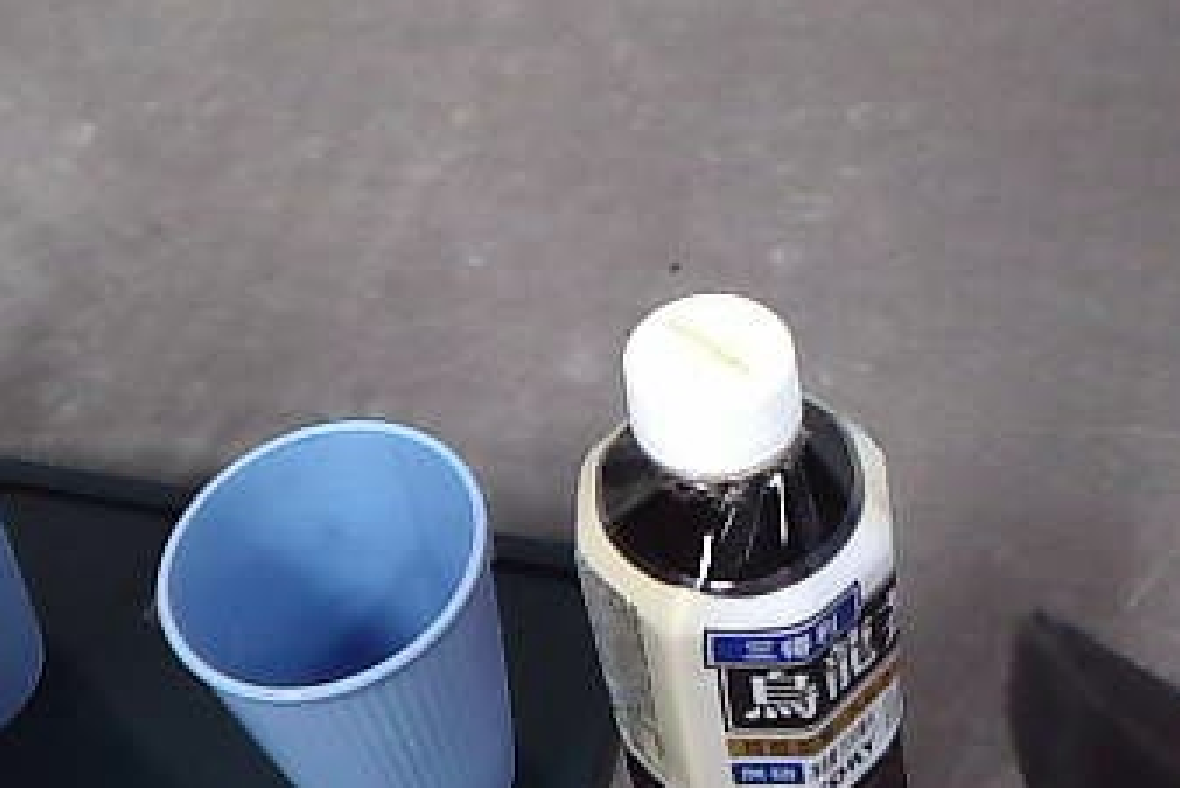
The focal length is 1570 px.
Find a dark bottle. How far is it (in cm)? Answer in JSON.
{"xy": [733, 516], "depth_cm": 28.4}
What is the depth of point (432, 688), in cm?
37.3
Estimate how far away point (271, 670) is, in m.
0.431
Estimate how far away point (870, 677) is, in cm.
30.9
